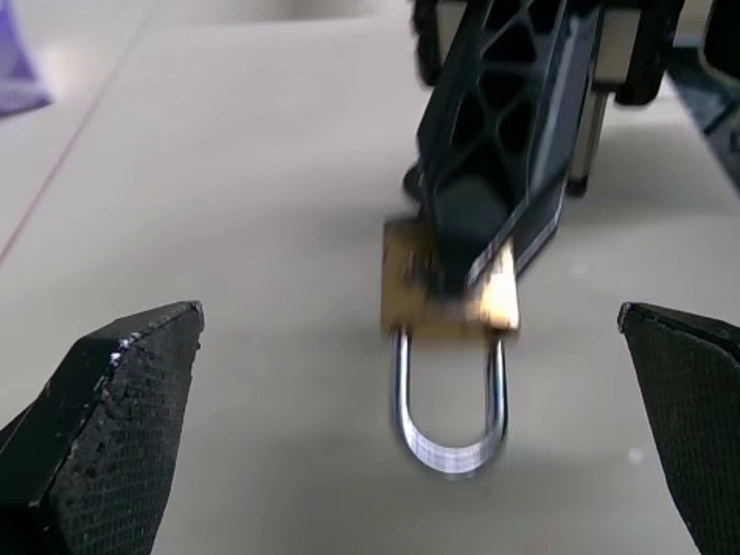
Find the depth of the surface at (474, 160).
10.6 centimeters
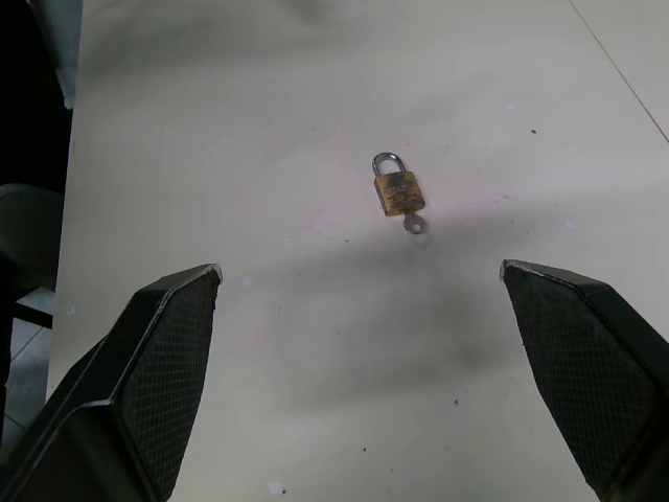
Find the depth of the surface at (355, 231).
22.2 centimeters
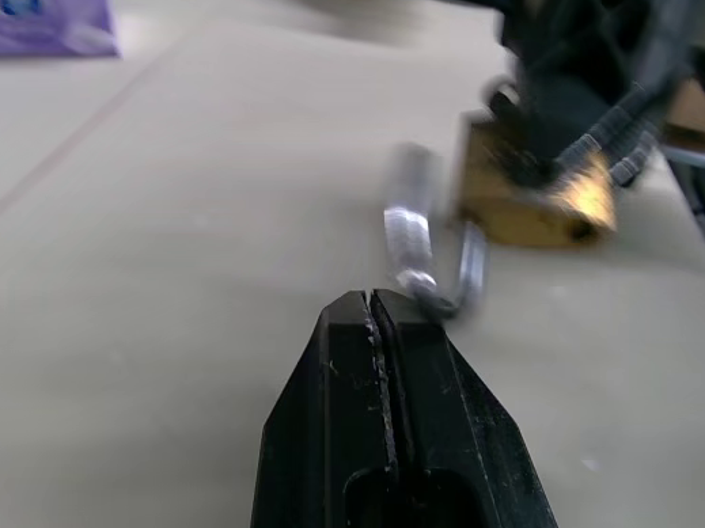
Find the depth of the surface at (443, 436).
6.1 centimeters
